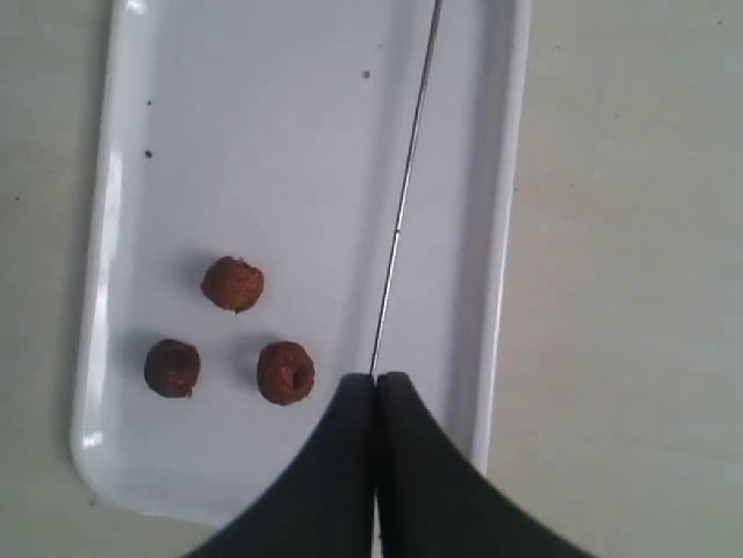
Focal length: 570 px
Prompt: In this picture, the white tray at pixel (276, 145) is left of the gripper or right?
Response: left

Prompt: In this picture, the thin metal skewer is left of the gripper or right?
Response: right

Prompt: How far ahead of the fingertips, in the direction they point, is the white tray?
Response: 16.3cm

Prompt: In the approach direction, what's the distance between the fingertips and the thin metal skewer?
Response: 16.2cm

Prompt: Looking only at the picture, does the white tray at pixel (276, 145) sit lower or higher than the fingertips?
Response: higher

